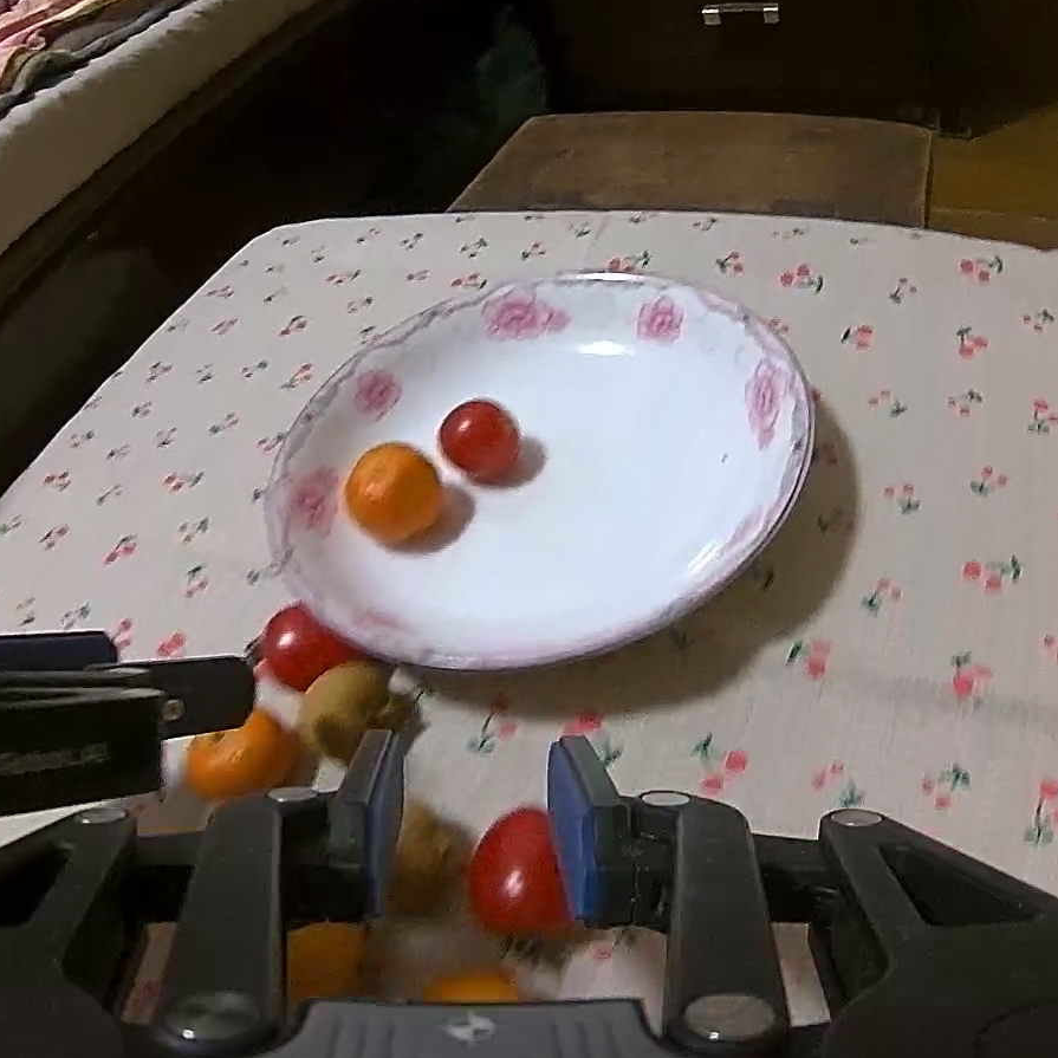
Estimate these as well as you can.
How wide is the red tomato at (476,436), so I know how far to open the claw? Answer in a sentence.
The real width of the red tomato at (476,436) is roughly 3 cm.
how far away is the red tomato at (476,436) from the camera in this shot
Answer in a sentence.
From the lens, the red tomato at (476,436) is about 31 cm away.
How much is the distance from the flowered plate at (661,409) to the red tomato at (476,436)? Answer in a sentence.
As the crow flies, the flowered plate at (661,409) to the red tomato at (476,436) is 7 cm.
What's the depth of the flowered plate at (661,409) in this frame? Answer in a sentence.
The estimated depth of the flowered plate at (661,409) from the camera is 32 cm.
